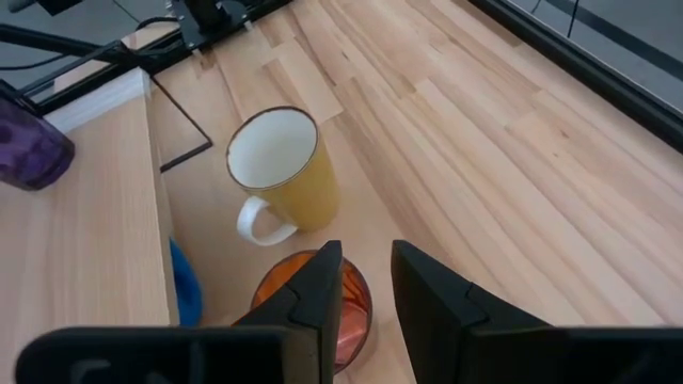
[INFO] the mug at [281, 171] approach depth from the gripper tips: 8 in
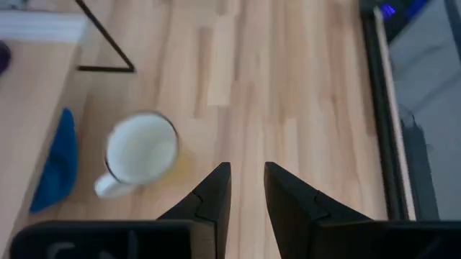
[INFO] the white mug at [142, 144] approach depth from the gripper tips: 7 in
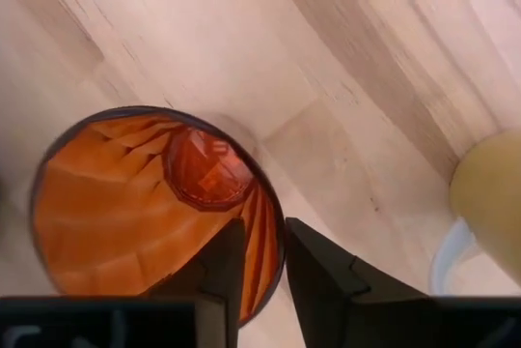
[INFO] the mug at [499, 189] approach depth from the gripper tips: 2 in
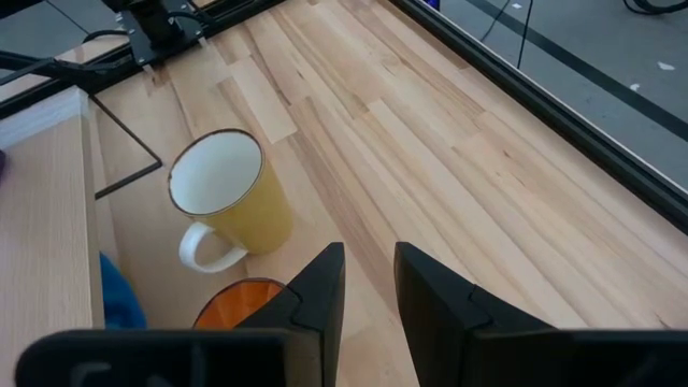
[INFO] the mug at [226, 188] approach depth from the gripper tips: 8 in
